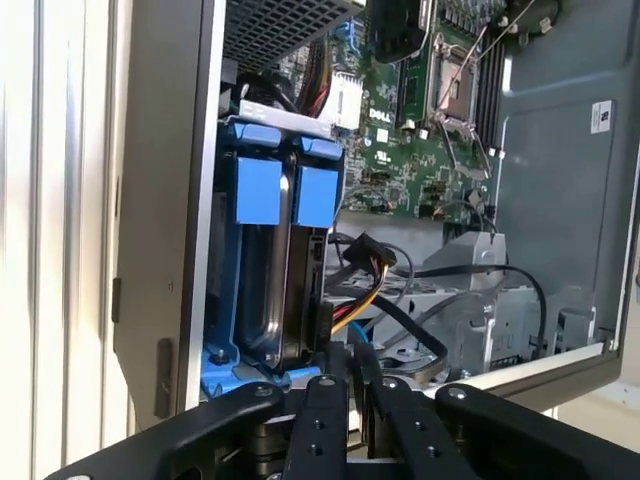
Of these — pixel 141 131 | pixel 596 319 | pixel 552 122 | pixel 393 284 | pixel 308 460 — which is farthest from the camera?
pixel 552 122

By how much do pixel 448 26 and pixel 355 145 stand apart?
180 millimetres

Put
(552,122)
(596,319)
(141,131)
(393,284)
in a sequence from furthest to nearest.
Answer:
(552,122) > (596,319) > (393,284) > (141,131)

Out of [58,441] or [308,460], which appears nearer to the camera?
[308,460]

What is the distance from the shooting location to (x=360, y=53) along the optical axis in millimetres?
350

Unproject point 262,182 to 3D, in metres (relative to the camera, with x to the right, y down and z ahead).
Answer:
(-0.024, -0.025, 0.162)

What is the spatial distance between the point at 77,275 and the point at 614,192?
0.469 meters

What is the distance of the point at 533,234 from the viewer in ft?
1.457

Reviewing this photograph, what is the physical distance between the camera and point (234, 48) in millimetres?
224

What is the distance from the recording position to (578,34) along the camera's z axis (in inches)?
16.23

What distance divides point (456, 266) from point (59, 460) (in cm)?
33.8

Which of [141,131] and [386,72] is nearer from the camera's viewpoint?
[141,131]

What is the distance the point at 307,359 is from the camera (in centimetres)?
18.1

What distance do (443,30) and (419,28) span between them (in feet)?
0.436

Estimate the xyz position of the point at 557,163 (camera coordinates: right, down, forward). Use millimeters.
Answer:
(256, -88, 424)

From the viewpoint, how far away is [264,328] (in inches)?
7.21

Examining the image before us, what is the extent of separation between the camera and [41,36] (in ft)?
0.809

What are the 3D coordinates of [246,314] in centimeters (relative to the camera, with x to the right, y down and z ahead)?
(-3.7, 3.5, 19.8)

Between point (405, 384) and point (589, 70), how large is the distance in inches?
17.32

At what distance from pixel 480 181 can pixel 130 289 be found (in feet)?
1.306

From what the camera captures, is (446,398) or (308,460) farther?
(446,398)

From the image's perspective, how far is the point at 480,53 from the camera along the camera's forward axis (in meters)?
0.442

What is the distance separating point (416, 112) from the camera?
1.188 ft
